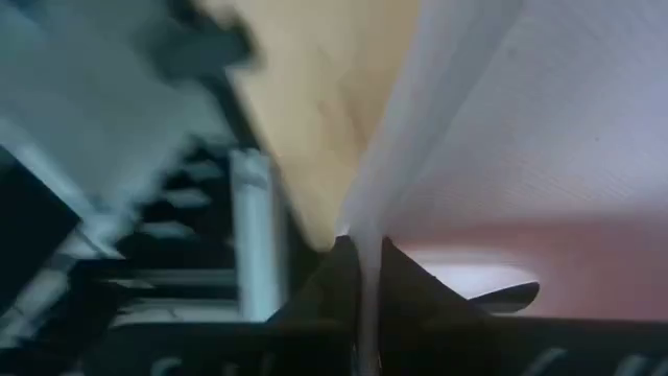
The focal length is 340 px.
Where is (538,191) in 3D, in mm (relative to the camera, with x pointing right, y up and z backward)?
(96, -1, -157)

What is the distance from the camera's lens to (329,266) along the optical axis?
0.267 ft

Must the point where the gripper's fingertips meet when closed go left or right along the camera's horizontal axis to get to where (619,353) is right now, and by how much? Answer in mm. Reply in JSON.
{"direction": "right", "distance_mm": 20}

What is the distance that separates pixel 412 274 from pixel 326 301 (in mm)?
24

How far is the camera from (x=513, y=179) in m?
0.15

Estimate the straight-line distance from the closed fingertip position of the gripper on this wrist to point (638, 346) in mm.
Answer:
77

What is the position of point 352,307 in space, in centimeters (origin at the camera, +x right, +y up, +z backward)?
(0.4, -2.2, -6.3)

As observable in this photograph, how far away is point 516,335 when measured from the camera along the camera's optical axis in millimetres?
36

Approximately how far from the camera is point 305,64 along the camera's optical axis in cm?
13.7

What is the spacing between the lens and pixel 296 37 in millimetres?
130

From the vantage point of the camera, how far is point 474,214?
0.16m

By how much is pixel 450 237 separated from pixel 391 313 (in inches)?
4.26

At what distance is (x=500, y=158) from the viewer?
0.15 metres

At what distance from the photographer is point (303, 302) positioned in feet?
0.21

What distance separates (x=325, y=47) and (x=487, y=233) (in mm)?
120

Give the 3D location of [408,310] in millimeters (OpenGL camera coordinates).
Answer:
(15, -24, -66)

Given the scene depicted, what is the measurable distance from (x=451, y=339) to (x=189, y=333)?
36mm

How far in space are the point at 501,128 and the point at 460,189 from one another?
0.105 feet

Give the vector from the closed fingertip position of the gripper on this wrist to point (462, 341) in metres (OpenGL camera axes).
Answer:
(0.007, -0.002, 0.063)

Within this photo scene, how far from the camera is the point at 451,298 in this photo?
6.6 centimetres
